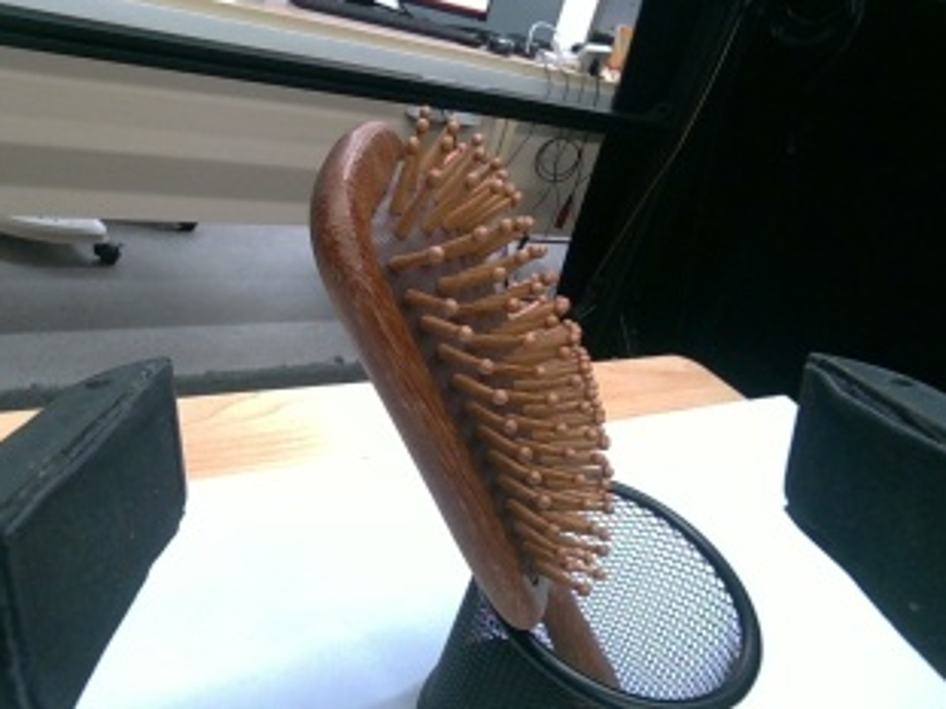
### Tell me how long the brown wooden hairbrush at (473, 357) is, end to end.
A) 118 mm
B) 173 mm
A)

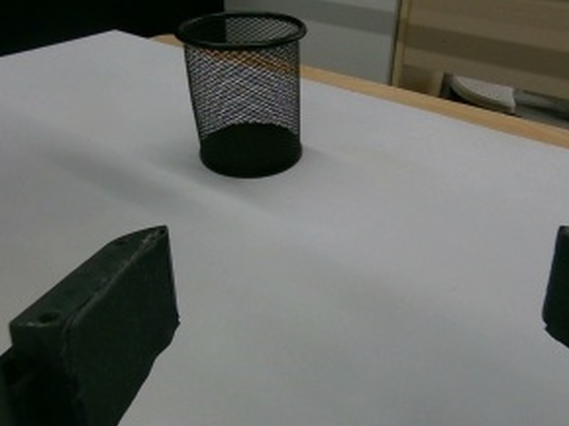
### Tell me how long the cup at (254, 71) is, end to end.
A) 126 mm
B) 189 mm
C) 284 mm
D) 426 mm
A)

